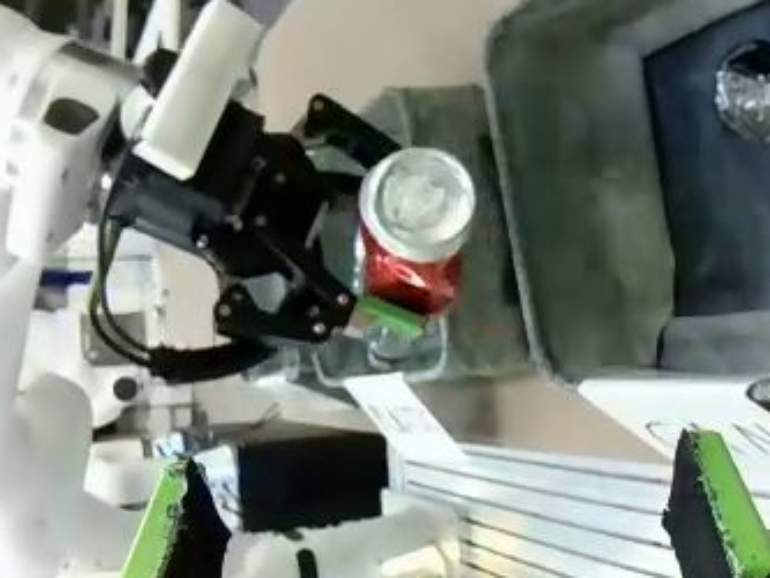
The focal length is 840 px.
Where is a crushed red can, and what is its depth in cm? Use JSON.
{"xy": [419, 199], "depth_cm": 38.5}
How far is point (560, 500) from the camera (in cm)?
85.1
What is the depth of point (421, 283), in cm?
40.6
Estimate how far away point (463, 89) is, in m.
0.64
